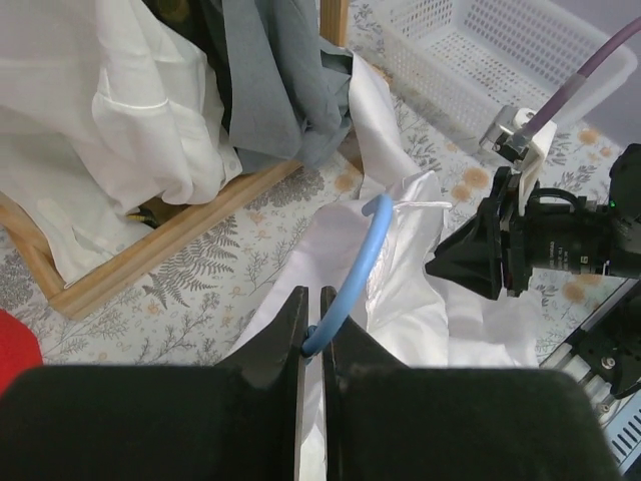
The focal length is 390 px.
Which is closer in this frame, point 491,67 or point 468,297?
point 468,297

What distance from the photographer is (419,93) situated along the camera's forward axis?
0.68 m

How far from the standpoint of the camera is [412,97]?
0.68m

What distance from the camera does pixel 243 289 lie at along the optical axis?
0.51 m

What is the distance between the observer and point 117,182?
464 millimetres

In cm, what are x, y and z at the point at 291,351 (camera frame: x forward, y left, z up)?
(8.6, 0.7, -2.3)

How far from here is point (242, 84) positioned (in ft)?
1.03

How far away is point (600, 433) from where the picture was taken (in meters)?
0.03

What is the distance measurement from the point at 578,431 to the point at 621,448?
55.4 cm

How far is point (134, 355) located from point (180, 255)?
139 mm

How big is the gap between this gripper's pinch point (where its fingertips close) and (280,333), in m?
0.05

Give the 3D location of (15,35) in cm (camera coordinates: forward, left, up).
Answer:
(26.2, 20.9, 14.3)

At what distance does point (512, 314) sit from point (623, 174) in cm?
27.7

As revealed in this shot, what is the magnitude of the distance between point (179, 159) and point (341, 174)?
31.5cm

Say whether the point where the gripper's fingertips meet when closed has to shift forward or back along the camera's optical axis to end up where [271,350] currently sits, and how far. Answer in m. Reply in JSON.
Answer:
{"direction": "back", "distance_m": 0.064}

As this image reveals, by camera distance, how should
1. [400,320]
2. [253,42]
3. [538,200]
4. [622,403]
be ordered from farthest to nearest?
[622,403] > [400,320] > [538,200] > [253,42]

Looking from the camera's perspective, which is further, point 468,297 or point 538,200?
point 468,297

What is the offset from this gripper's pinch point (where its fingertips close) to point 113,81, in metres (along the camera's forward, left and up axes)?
(0.093, 0.128, 0.122)

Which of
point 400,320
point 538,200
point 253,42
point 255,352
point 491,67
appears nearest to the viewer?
point 255,352

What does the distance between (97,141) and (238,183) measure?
17.8 centimetres

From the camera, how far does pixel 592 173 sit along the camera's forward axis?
0.61 metres

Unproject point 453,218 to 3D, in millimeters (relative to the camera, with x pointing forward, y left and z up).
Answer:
(566, -189, 39)

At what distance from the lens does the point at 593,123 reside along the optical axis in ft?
2.19

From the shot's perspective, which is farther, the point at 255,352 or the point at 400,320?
the point at 400,320

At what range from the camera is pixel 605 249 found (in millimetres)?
290

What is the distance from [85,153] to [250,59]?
0.894 feet

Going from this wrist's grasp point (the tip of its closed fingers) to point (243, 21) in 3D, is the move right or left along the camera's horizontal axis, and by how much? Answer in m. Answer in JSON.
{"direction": "left", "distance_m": 0.053}
